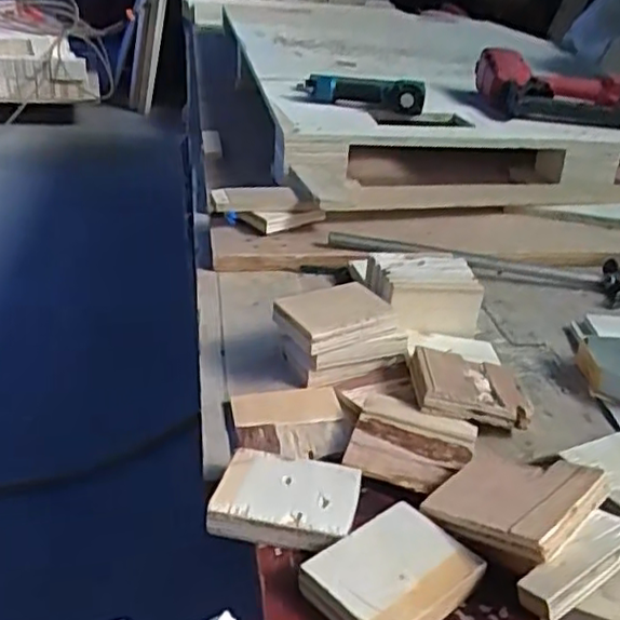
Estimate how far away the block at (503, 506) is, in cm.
46.0
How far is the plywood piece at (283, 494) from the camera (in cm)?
48.1
